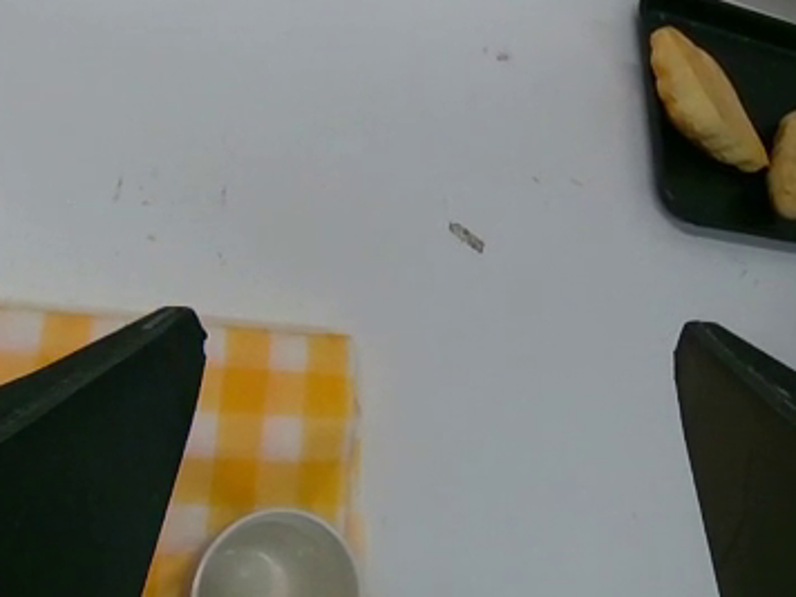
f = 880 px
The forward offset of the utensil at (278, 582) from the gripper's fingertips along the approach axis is six centimetres.
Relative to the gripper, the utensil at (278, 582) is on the left.
